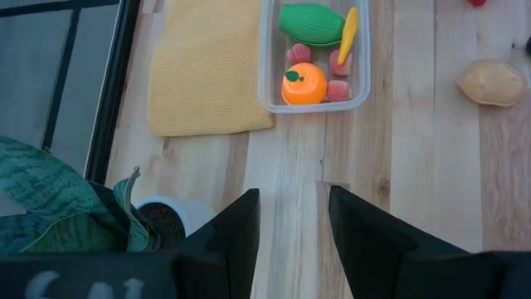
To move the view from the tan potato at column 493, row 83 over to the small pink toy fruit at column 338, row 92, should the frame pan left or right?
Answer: left
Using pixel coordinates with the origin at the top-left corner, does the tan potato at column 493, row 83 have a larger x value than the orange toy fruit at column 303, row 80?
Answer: yes
